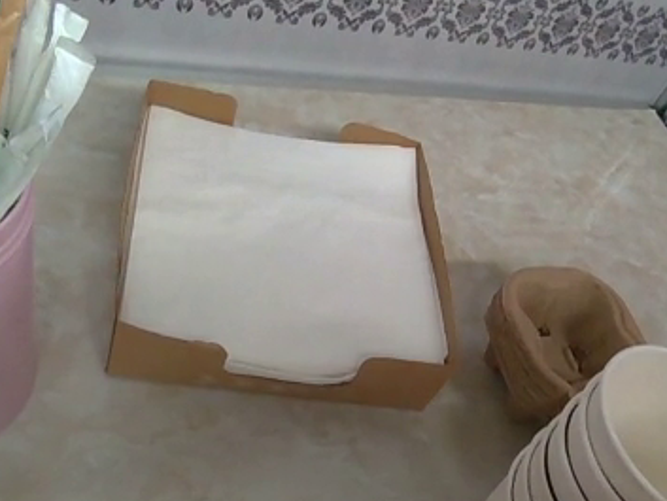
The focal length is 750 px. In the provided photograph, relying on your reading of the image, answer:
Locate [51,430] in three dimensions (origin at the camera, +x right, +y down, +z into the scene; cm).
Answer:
(-15.5, 9.9, 41.3)

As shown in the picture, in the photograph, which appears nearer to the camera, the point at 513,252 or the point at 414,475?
the point at 414,475

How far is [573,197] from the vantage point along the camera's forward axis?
70.7 cm

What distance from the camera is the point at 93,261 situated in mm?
494

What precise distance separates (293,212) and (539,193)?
0.930 feet

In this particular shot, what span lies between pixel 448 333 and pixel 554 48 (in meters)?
0.446

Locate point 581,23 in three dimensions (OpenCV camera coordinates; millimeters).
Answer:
(259, -235, 780)

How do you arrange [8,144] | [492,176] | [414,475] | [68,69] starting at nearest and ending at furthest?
[8,144], [68,69], [414,475], [492,176]

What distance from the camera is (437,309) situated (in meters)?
0.493

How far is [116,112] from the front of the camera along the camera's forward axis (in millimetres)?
587

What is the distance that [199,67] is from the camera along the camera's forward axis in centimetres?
67.0

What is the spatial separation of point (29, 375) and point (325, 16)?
0.416 meters

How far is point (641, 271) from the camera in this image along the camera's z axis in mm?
667

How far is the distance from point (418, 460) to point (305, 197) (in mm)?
195

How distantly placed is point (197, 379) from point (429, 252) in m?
0.186

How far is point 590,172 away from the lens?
0.742 metres

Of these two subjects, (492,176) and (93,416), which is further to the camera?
(492,176)

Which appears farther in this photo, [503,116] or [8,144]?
[503,116]

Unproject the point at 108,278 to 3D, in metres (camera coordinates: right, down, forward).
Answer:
(-0.144, 0.019, 0.488)

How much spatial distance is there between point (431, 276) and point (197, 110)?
206 millimetres

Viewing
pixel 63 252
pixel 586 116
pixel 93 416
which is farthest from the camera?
pixel 586 116

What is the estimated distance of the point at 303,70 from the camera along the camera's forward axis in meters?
0.715

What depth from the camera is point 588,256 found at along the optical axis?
25.78 inches
